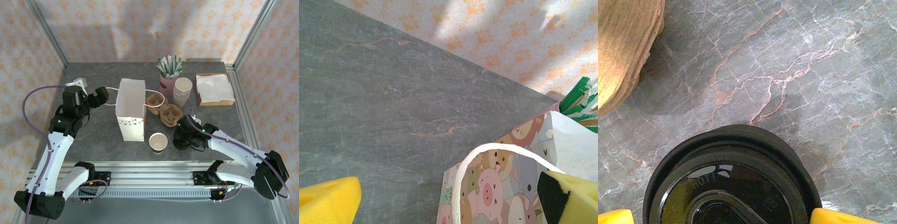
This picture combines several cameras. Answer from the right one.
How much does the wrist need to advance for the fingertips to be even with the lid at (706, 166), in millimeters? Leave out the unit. 10
